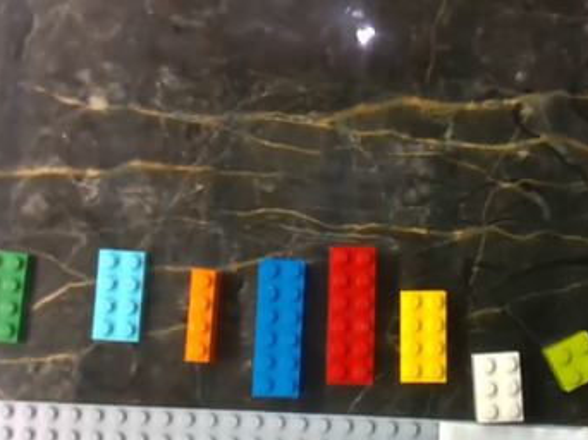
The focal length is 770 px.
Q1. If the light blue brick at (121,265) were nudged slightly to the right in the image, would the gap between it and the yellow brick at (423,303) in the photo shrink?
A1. Yes.

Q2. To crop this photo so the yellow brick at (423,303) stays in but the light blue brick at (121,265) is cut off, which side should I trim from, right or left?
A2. Left.

